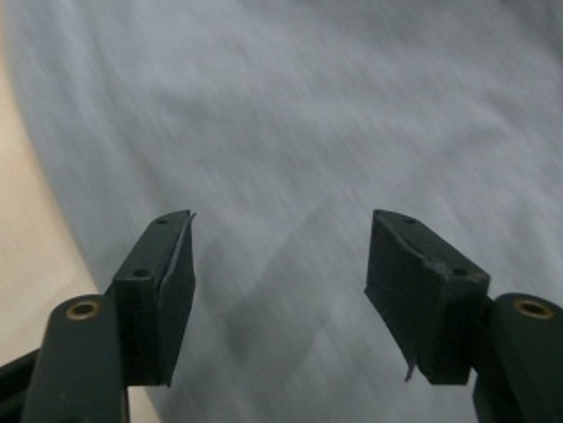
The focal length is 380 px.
Input: The spot at (243, 117) and the spot at (305, 302): which of them is farther from the lens?
A) the spot at (243, 117)
B) the spot at (305, 302)
Output: A
Input: The spot at (486, 104) and the spot at (201, 356): which of them is farther from the lens?
A) the spot at (486, 104)
B) the spot at (201, 356)
Output: A
Input: The spot at (78, 87) and the spot at (456, 74): which of them is farther from the lens?
A) the spot at (78, 87)
B) the spot at (456, 74)
Output: B
Input: How much distance separates the camera from the spot at (241, 293)?
A) 23.7 cm
B) 12.8 cm
Output: B
